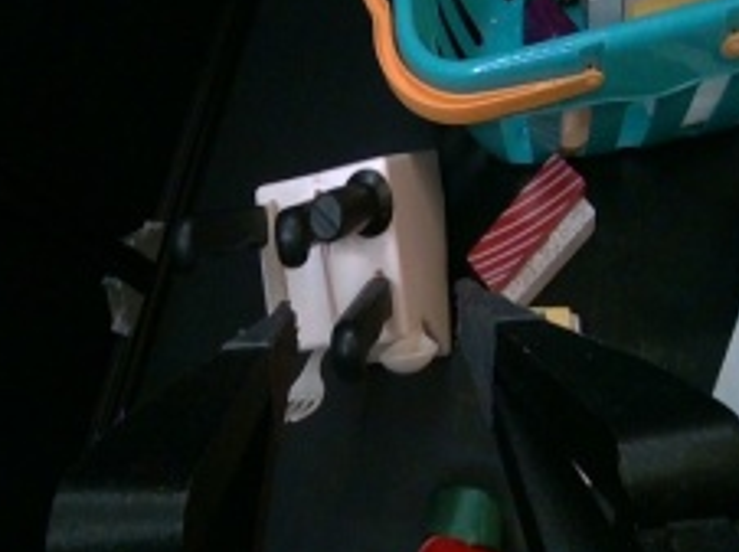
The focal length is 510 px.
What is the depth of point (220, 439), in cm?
8.5
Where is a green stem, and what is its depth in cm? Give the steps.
Pixel: (472, 517)
Opposite edges: (432, 503), (501, 524)
Apparent span = √((501 − 432)² + (524 − 503)²) = 72 px
Actual span ≈ 3.7 cm
Depth = focal length × actual span ÷ apparent span = 510 × 3.7 ÷ 72 = 26.2 cm
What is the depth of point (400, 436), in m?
0.329
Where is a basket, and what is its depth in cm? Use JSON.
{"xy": [472, 106], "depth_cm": 24.4}
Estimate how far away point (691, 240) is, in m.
0.301
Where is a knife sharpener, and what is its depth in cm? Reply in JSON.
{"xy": [367, 262], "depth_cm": 24.5}
